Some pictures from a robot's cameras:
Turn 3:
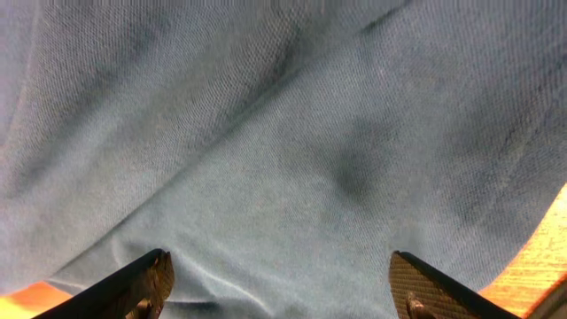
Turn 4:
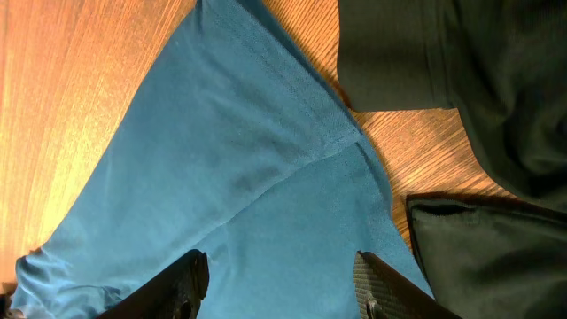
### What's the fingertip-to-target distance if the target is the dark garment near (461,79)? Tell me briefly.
Roughly 15.0 centimetres.

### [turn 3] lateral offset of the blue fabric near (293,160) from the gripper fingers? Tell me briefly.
0.5 centimetres to the right, more or less.

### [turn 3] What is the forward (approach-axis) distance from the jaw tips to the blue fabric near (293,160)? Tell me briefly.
4.7 centimetres from the fingertips.

